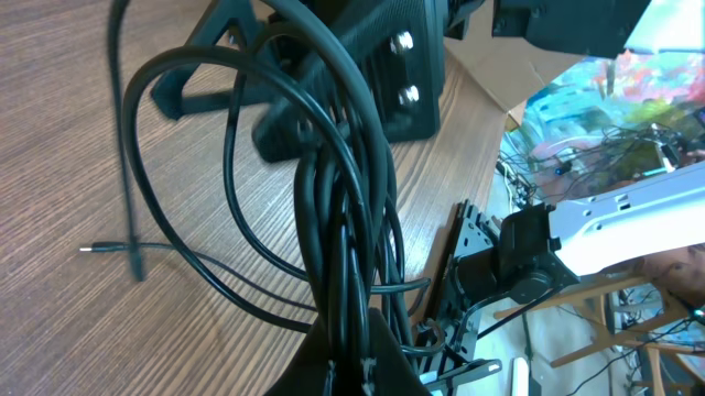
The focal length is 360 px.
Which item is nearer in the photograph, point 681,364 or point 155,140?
point 155,140

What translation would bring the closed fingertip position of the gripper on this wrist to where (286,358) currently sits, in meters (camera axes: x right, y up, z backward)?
(-0.060, -0.112, -0.230)

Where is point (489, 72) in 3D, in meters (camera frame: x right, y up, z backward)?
(0.303, 0.283, -0.790)

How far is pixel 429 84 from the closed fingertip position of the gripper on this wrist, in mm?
96

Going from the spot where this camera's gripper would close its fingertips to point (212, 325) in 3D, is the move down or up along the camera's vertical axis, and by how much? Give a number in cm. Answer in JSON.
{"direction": "down", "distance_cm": 7.3}

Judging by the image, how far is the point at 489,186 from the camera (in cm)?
65.9

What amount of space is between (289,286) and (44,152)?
23.3cm

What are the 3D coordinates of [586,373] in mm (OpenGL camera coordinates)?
(1361, -1019, -2060)

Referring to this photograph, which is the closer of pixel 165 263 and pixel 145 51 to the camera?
pixel 165 263

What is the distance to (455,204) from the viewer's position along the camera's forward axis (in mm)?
575

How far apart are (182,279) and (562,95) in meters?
2.359

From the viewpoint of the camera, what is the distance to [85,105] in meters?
0.315

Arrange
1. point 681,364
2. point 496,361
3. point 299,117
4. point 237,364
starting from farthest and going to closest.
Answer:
1. point 681,364
2. point 496,361
3. point 237,364
4. point 299,117

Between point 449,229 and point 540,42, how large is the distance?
14.41 inches

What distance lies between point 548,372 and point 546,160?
4.260 ft

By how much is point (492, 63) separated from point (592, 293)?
1415 mm

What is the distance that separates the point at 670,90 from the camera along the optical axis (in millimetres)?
1806

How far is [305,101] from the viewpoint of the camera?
0.085 m

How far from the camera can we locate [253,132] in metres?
0.118

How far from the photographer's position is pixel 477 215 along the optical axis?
571 millimetres

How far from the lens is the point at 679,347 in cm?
188.5

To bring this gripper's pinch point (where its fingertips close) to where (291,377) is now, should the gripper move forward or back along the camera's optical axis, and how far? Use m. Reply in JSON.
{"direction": "back", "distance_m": 0.036}

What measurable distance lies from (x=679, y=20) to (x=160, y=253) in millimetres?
380

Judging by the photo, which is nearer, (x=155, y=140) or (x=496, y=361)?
(x=155, y=140)

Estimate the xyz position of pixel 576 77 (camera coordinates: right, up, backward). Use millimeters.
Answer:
(1259, 686, -1993)

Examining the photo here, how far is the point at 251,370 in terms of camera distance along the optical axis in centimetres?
30.4

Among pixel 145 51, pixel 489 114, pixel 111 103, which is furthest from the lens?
pixel 489 114
